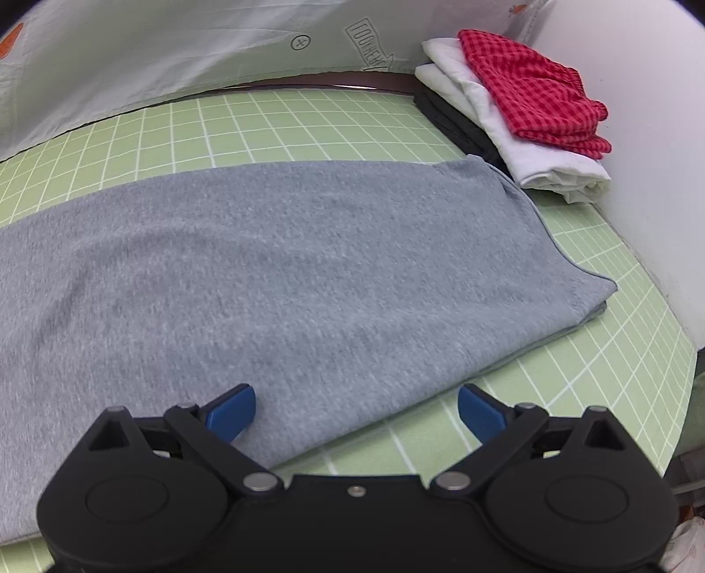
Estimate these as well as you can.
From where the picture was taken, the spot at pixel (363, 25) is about 34.6 cm away.
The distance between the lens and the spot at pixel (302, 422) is 14.8 cm.
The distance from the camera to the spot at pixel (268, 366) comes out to 16.3 cm.
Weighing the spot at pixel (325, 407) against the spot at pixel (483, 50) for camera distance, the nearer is the spot at pixel (325, 407).
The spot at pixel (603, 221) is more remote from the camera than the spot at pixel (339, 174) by 16.8 cm.
